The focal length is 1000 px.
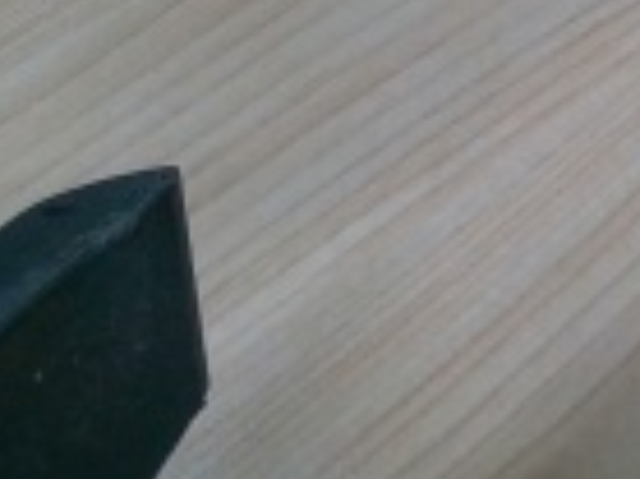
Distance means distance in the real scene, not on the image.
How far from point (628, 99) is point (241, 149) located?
0.357ft

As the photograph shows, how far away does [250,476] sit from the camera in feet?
0.76

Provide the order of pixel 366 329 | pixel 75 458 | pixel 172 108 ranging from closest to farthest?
1. pixel 75 458
2. pixel 366 329
3. pixel 172 108

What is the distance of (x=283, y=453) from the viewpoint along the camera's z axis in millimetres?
234

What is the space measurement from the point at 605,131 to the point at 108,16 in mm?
170

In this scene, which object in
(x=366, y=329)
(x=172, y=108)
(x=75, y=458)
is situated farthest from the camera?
(x=172, y=108)

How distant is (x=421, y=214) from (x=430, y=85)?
46mm

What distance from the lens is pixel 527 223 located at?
25.0 centimetres

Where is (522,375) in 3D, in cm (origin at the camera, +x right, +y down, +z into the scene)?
(4.6, 3.1, 22.7)

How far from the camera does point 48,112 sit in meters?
0.32

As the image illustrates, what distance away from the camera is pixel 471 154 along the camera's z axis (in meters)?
0.27

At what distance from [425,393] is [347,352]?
23 mm

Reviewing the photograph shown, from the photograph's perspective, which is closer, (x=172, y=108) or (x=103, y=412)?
(x=103, y=412)

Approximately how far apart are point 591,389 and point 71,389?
15.9 centimetres

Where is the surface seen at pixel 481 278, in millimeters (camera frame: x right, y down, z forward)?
(40, 10, 245)

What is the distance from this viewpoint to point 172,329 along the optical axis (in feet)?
0.32

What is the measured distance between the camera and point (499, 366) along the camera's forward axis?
230 millimetres

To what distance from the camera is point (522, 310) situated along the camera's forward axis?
23.6cm

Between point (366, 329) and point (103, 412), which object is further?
point (366, 329)

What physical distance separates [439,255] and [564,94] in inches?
2.41

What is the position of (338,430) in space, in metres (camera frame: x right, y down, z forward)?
(0.005, 0.042, 0.233)

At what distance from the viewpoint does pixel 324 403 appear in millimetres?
238

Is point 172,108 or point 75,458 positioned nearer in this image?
point 75,458
